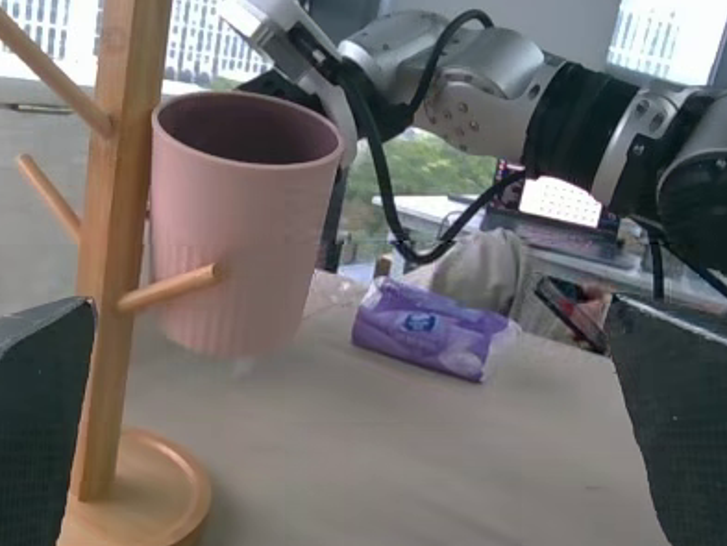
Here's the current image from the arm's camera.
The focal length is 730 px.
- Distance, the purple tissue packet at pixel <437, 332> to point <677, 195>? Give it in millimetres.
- Around 288 millimetres.
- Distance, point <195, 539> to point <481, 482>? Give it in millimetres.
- Around 190 millimetres.
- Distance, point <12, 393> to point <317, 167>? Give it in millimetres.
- Around 222 millimetres.
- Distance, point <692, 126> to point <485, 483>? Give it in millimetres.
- Around 230 millimetres.
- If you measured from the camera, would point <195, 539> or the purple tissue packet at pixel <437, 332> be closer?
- Point <195, 539> is closer to the camera.
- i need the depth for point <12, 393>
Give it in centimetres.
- 7.0 centimetres from the camera.
